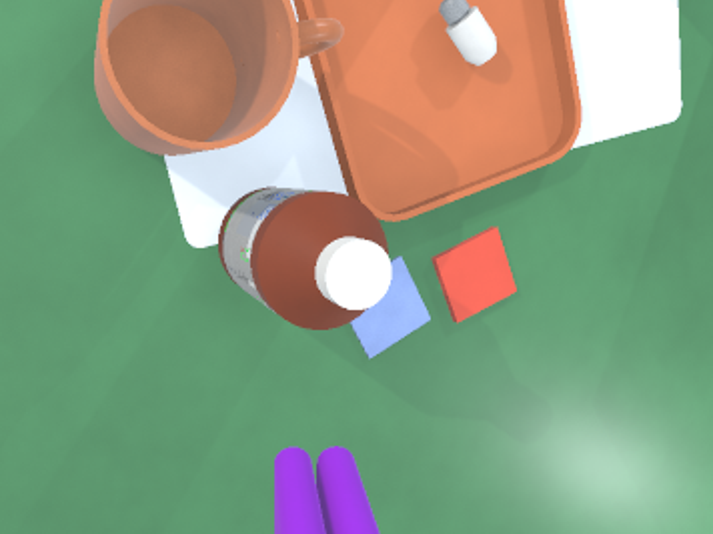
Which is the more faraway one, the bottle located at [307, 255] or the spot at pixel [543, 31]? I think the spot at pixel [543, 31].
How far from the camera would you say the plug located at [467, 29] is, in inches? I'd say 16 inches.
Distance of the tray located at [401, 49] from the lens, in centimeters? Depth: 42 centimeters.
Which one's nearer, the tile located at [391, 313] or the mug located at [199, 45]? The closer one is the mug.
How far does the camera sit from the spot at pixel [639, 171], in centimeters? Depth: 51 centimeters.
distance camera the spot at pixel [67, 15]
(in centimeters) Depth: 35 centimeters.
